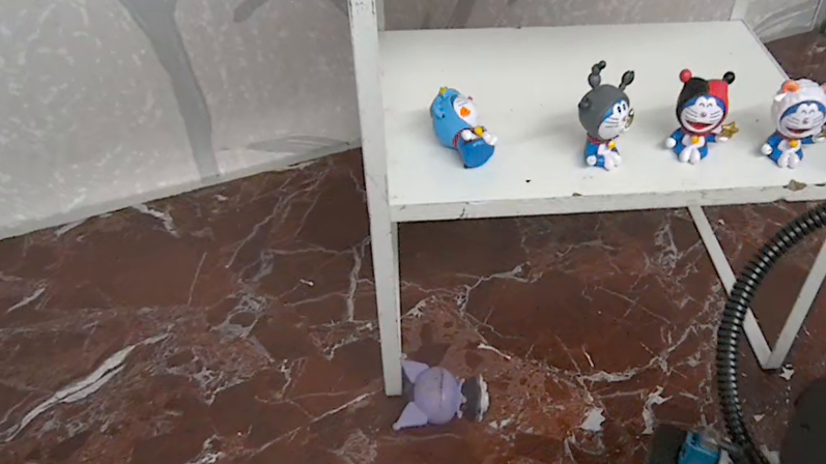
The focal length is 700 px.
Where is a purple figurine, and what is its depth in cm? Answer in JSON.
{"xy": [446, 399], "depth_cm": 47.3}
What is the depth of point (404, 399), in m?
0.507
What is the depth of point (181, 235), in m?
0.617
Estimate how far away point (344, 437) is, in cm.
48.5
